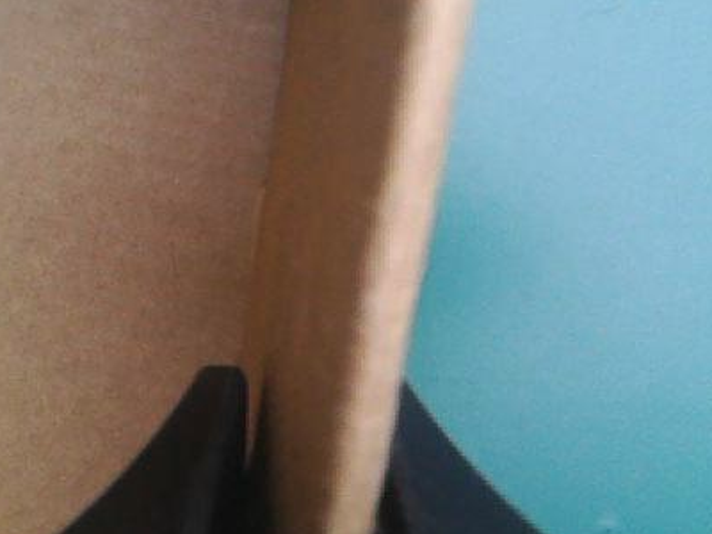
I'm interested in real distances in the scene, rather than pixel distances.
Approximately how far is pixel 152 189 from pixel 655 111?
93mm

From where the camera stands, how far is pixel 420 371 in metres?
0.17

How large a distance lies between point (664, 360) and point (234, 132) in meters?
0.10

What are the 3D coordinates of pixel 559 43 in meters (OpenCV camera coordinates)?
(0.037, -0.041, 0.161)

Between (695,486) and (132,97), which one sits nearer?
(132,97)

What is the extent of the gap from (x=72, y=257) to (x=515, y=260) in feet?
0.27

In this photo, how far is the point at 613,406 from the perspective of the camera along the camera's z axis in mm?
179

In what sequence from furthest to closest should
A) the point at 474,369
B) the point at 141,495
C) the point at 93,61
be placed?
the point at 474,369
the point at 93,61
the point at 141,495

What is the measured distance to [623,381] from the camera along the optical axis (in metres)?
0.18

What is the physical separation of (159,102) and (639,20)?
0.289ft

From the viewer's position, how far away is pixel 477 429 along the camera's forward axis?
0.584 ft

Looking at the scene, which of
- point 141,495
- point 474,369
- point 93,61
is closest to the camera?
point 141,495

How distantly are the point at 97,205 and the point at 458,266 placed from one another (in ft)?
0.23

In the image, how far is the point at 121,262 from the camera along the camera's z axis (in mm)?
143

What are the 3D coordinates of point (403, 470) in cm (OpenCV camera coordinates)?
(0.5, 2.1, 9.3)

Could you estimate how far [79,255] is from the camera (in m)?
0.14

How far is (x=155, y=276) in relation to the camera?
0.14 metres

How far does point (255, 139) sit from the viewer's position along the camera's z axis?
5.48 inches

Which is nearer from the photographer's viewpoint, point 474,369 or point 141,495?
point 141,495

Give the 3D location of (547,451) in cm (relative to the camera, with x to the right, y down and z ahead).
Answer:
(3.7, 3.6, 18.0)

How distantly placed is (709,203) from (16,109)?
4.94 inches

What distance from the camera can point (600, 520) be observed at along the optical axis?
184mm
